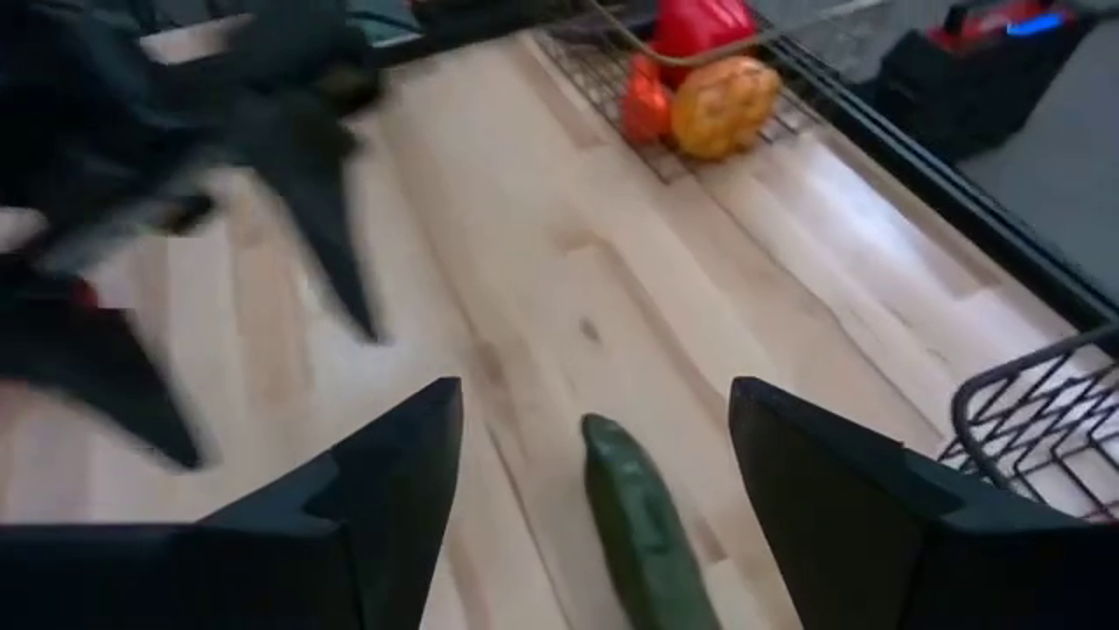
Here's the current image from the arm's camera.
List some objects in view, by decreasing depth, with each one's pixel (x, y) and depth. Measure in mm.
- orange bell pepper: [646, 107], 448 mm
- black wire basket: [1042, 426], 318 mm
- green cucumber: [656, 576], 252 mm

